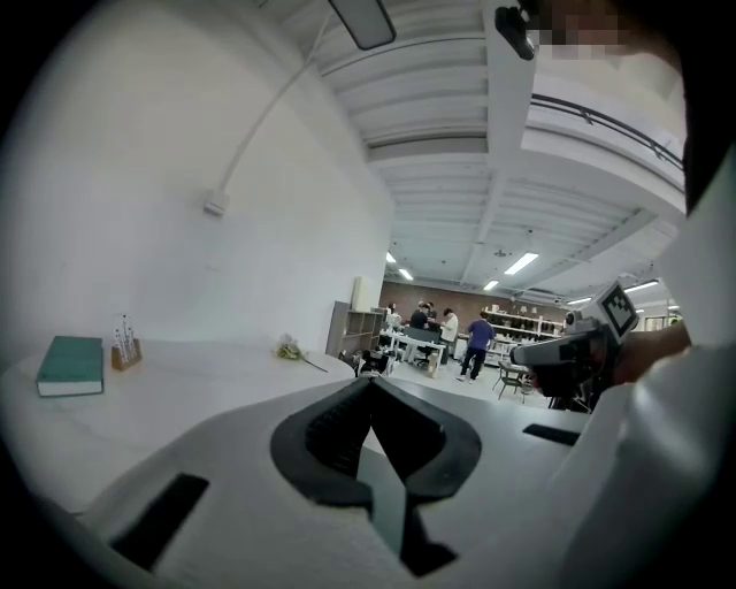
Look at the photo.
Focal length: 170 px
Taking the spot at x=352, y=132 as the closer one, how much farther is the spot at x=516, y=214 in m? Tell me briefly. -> 0.59 metres farther.
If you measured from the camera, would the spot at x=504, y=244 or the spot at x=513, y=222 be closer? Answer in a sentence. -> The spot at x=513, y=222 is in front.
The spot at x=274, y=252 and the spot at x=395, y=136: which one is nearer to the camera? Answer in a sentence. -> Pretty sure it's the spot at x=274, y=252.
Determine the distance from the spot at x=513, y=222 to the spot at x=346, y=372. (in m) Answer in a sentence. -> I'd say 2.93 metres.
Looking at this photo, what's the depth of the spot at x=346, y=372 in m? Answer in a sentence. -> It's about 0.73 metres away.
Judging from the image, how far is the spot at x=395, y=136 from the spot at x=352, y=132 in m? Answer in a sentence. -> It's about 0.42 metres.
